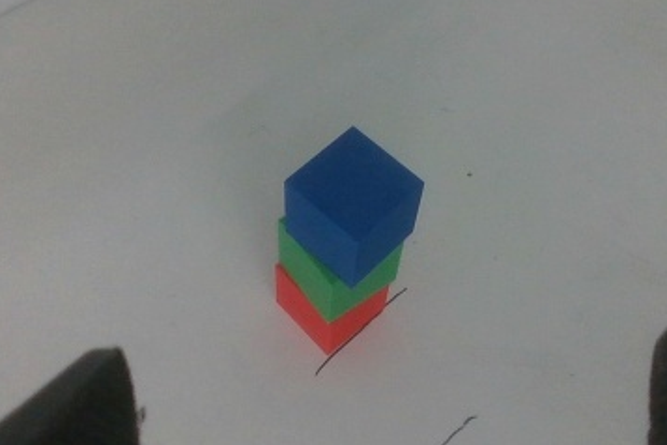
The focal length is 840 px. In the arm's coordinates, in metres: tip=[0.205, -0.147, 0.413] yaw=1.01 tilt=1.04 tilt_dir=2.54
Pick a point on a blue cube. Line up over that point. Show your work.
Blue cube: pixel (355, 200)
Going straight down, the gripper lands: below the picture
Offset right in the picture ≈ 0.000 m
Offset up in the picture ≈ 0.199 m
Picture right, in the arm's axes = (cos(yaw), sin(yaw)) = (cos(1.01), sin(1.01)) = (0.532, 0.847)
Picture up, in the arm's axes = (-sin(yaw), cos(yaw)) = (-0.847, 0.532)
Move = offset right × picture right + offset up × picture up = 0.000 × (0.532, 0.847) + 0.199 × (-0.847, 0.532) = (-0.169, 0.106) m
Target = tip + move = (0.205, -0.147) + (-0.169, 0.106) = (0.036, -0.041) m
Length of the move = √((-0.169)² + 0.106²) = 0.199 m
Already lined up (within 0.02 m)? 0.199 ≥ 0.02, so no
